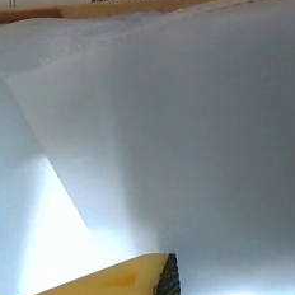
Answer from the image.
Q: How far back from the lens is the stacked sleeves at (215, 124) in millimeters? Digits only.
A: 87
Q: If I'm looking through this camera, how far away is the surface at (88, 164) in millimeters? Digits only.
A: 111
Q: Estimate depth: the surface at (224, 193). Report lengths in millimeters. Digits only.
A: 93
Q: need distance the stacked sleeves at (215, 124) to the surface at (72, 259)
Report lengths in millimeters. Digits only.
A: 63
